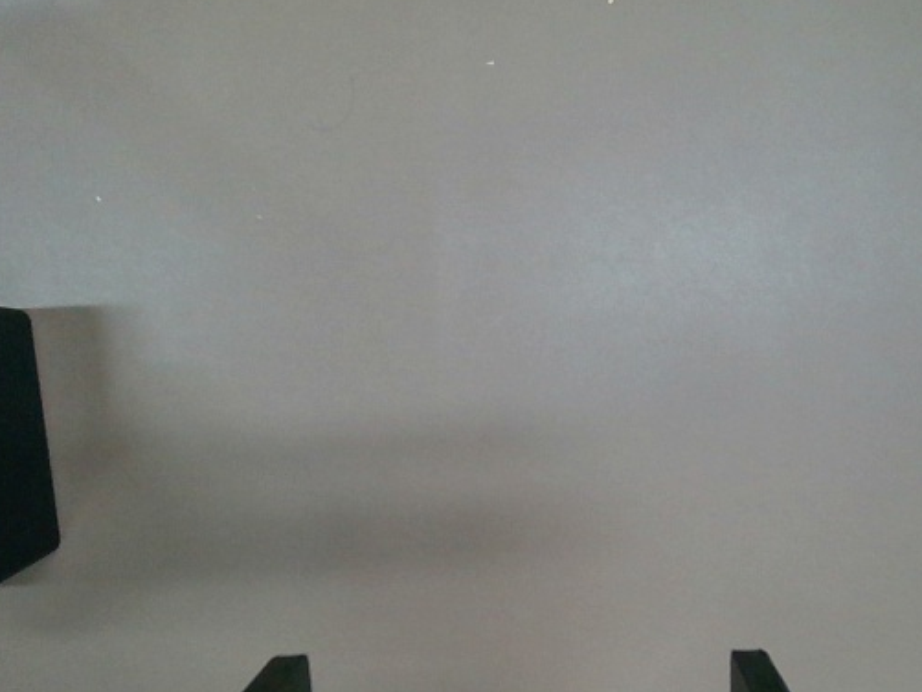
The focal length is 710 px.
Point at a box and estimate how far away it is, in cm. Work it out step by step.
Location: (4, 439)
Endpoints: (18, 311), (18, 571)
Apparent size = 571 - 311 = 260 px
Actual size ≈ 22.3 cm
Distance from the camera = focal length × actual size / apparent size = 710 × 22.3 / 260 = 60.9 cm
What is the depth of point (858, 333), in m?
0.63
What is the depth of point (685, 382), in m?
0.63
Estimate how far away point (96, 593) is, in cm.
65.9
